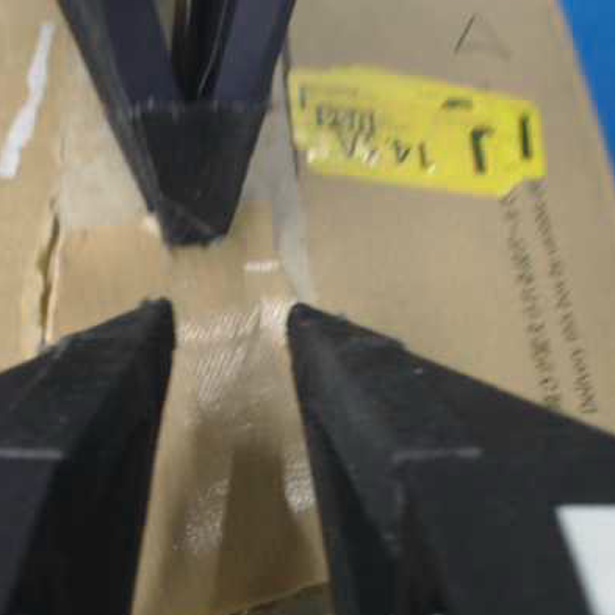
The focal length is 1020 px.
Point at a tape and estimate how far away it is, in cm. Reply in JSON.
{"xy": [226, 370], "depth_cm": 18.8}
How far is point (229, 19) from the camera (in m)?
0.165
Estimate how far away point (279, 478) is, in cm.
17.7
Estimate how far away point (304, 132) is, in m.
0.226
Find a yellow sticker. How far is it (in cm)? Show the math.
Pixel: (417, 130)
Opposite edges: (292, 115), (544, 147)
Apparent size = √((544 − 292)² + (147 − 115)²) = 254 px
Physical size ≈ 5.9 cm
Depth = focal length × physical size ÷ apparent size = 1020 × 5.9 ÷ 254 = 23.7 cm
